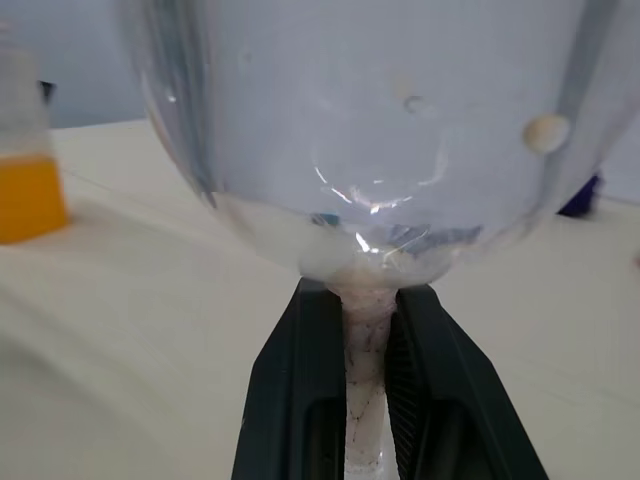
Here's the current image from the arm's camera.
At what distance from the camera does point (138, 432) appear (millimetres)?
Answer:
Roughly 160mm
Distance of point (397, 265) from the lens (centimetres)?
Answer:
Roughly 7.6cm
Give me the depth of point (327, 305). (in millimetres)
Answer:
Roughly 73mm
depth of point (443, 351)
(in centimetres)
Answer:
Roughly 6.6cm
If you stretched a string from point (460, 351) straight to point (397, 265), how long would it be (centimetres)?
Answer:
Roughly 1.9cm
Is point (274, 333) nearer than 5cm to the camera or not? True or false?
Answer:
False
